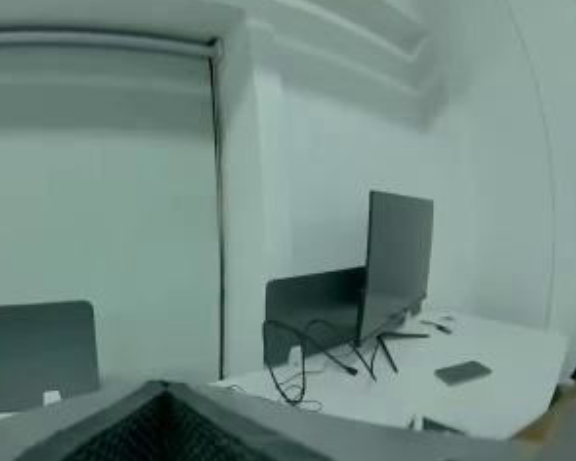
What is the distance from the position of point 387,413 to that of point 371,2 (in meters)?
1.404

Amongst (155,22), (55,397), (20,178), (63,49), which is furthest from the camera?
(155,22)

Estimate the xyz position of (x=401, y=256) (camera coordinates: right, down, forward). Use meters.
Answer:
(0.327, 0.073, 0.894)

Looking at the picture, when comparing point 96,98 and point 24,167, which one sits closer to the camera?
point 24,167

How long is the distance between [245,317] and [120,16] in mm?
1005

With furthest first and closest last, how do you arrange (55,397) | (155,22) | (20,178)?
1. (155,22)
2. (20,178)
3. (55,397)

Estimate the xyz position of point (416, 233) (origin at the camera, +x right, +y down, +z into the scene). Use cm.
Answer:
(42.1, 0.8, 101.1)

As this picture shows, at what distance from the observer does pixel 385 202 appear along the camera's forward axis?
0.762 metres

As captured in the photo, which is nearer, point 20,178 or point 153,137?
point 20,178

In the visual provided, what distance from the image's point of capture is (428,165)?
4.877ft

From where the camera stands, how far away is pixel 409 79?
143.6 centimetres

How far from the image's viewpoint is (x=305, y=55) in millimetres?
986

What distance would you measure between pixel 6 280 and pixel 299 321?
83.6 centimetres

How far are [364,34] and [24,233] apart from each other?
151.1 cm

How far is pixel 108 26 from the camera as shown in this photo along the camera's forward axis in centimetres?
68.9

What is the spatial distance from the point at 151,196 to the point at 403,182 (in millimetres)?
1047

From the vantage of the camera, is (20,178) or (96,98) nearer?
(20,178)

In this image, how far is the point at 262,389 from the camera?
26.49 inches

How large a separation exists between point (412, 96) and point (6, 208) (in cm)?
173.0

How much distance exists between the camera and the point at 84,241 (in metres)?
0.687

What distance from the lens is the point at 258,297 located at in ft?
2.762

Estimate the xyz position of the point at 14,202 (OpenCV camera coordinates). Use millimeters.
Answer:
(-715, -87, 555)

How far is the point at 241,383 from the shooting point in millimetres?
691
